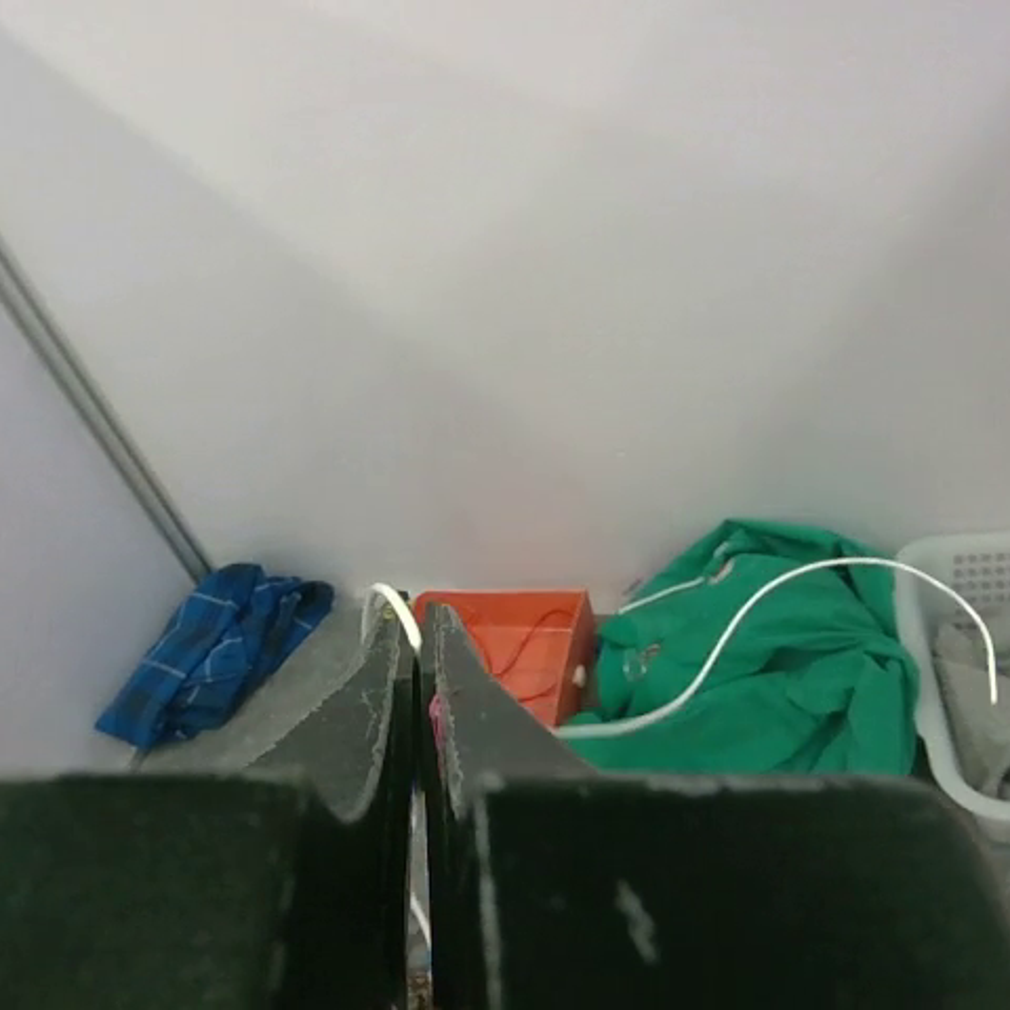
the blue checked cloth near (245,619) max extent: 0.261m
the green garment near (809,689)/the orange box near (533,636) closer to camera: the green garment
